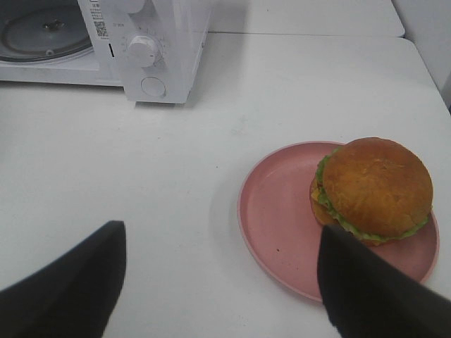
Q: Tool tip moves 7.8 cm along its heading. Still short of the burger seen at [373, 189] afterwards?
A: yes
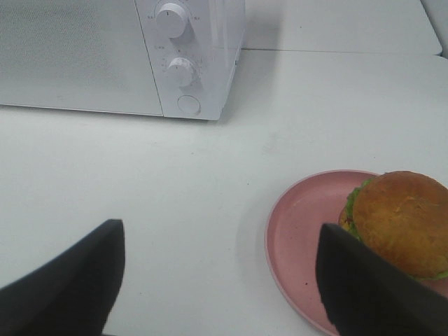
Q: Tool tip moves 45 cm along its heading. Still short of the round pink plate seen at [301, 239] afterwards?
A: no
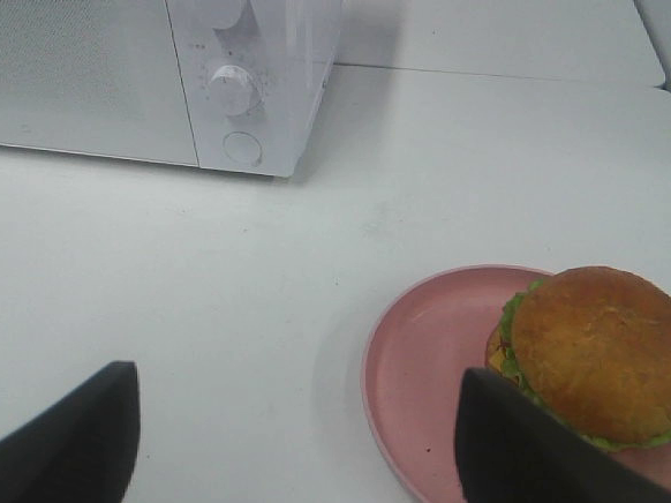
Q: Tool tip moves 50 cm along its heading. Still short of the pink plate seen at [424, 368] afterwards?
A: no
